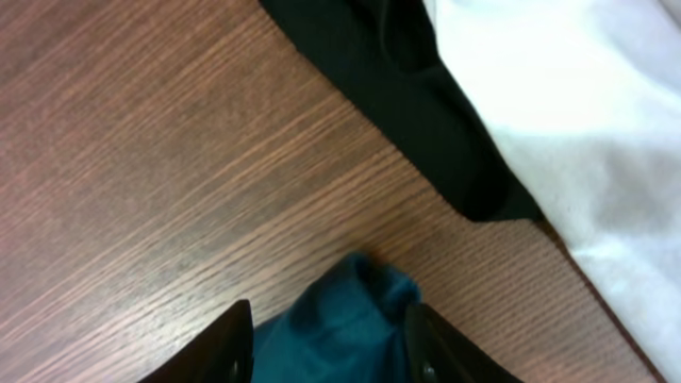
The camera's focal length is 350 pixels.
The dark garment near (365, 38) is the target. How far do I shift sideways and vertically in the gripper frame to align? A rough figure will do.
1 cm to the right and 7 cm up
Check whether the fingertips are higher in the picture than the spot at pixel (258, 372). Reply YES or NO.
YES
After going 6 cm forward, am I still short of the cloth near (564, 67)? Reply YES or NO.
NO
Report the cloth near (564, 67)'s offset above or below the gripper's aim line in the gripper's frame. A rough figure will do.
6 cm up
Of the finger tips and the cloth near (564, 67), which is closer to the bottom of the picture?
the finger tips
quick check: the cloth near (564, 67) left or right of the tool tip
right
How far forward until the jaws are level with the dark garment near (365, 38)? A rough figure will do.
6 cm
